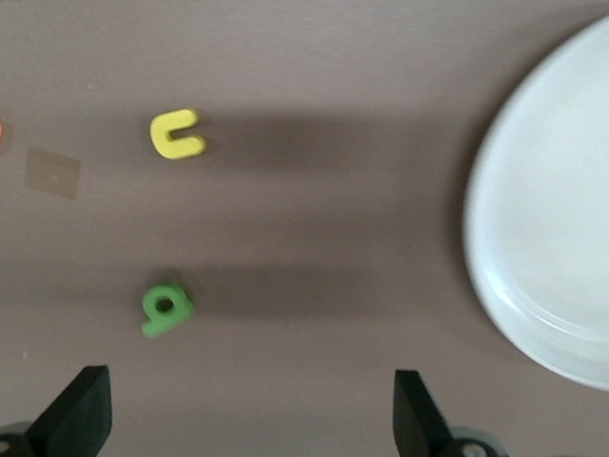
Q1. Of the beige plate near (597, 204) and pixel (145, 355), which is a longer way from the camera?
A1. pixel (145, 355)

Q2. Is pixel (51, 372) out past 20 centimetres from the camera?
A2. yes

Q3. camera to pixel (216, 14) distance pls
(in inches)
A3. 9.0

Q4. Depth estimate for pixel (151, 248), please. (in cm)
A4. 27.1

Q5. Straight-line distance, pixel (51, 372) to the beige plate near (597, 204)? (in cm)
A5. 33.0

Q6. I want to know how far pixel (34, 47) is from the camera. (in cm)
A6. 23.6

